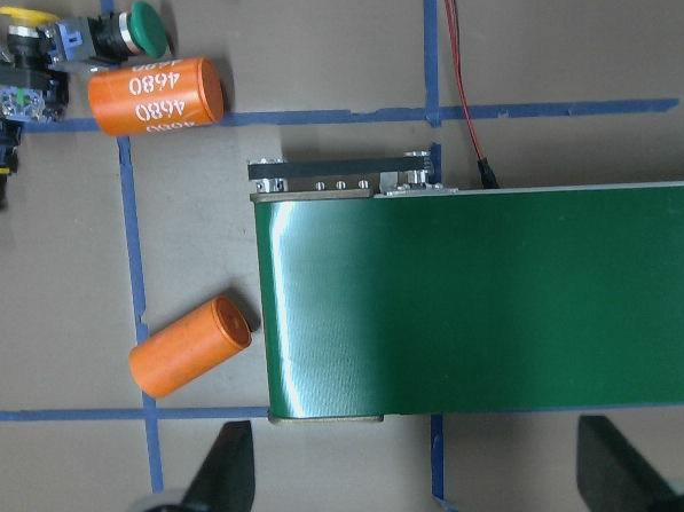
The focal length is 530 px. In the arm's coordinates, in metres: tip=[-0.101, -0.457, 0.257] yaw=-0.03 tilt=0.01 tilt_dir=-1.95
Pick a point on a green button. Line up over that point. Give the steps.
Green button: pixel (146, 24)
Going straight down, the gripper lands at: (391, 289)
Offset right in the image ≈ -0.165 m
Offset up in the image ≈ 0.182 m
Image right, in the arm's axes = (cos(yaw), sin(yaw)) = (cos(-0.03), sin(-0.03)) = (1.000, -0.030)
Image up, in the arm's axes = (-sin(yaw), cos(yaw)) = (0.030, 1.000)
Move = offset right × image right + offset up × image up = -0.165 × (1.000, -0.030) + 0.182 × (0.030, 1.000) = (-0.160, 0.187) m
Goal = tip + move = (-0.101, -0.457) + (-0.160, 0.187) = (-0.261, -0.270) m
Distance to move = √((-0.160)² + 0.187²) = 0.246 m
Lined up to begin with (within 0.02 m)? 0.246 ≥ 0.02, so no
